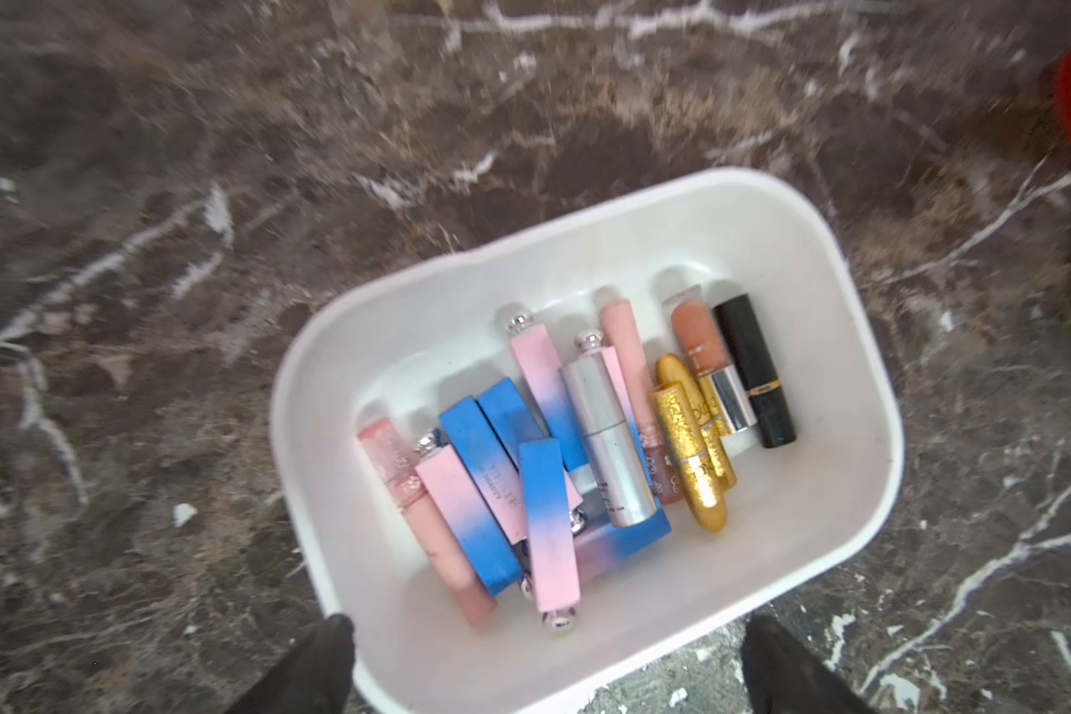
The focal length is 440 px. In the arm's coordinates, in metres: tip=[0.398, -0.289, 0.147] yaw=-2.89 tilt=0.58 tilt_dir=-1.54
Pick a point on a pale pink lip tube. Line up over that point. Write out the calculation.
Pale pink lip tube: pixel (395, 459)
Spot straight below the gripper: (513, 525)
Error right in the picture: about -0.057 m
Error up in the picture: about 0.030 m
Picture right, in the arm's axes = (cos(yaw), sin(yaw)) = (cos(-2.89), sin(-2.89)) = (-0.969, -0.249)
Picture up, in the arm's axes = (-sin(yaw), cos(yaw)) = (0.249, -0.969)
Move = error right * picture right + error up * picture up = -0.057 * (-0.969, -0.249) + 0.030 * (0.249, -0.969) = (0.063, -0.015) m
Target = tip + move = (0.398, -0.289) + (0.063, -0.015) = (0.461, -0.304) m
Length of the move = sqrt(0.063^2 + (-0.015)^2) = 0.065 m
Already lined up (within 0.02 m)? 0.065 >= 0.02, so no
